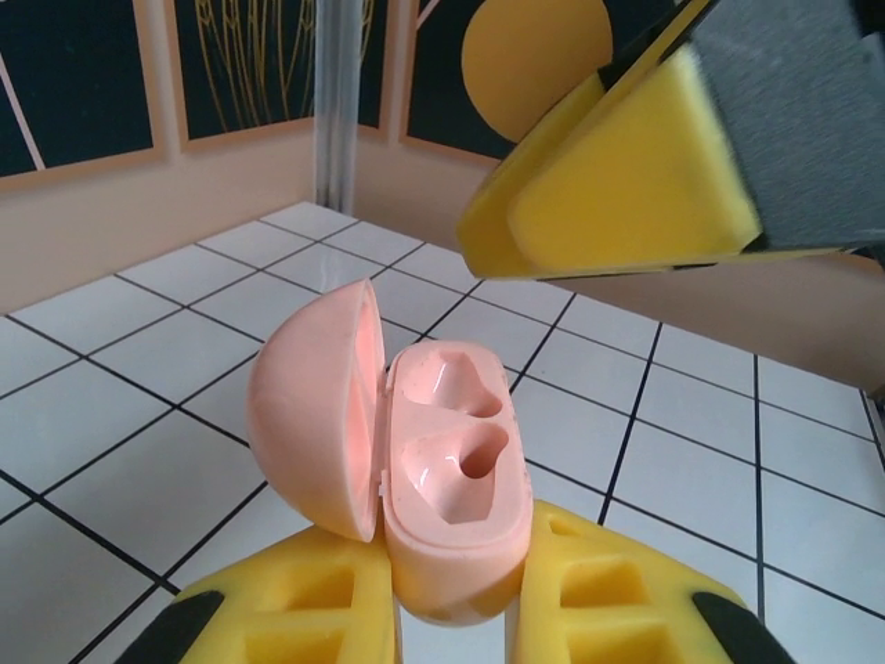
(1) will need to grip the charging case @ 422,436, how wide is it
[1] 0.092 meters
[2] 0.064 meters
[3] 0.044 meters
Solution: 3
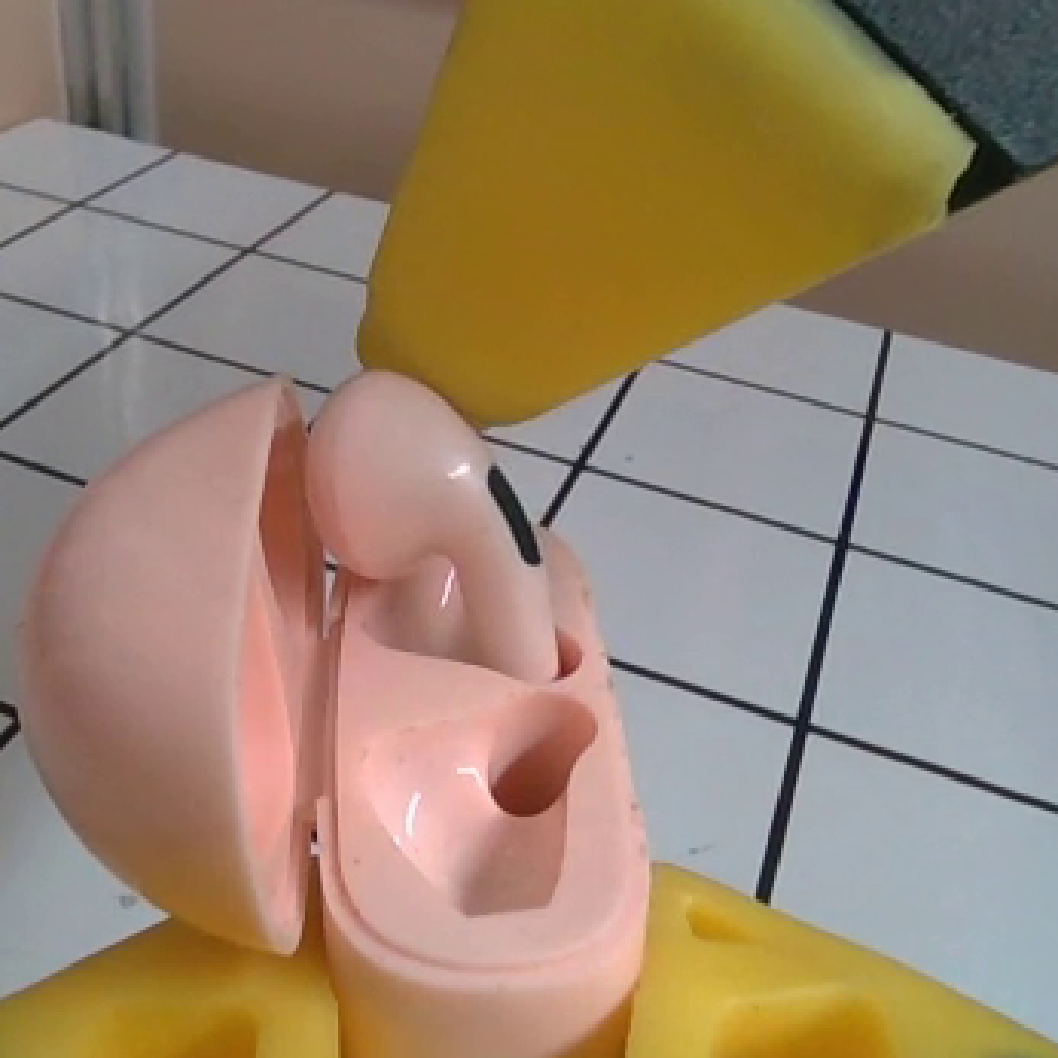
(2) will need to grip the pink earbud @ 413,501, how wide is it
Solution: 0.012 meters
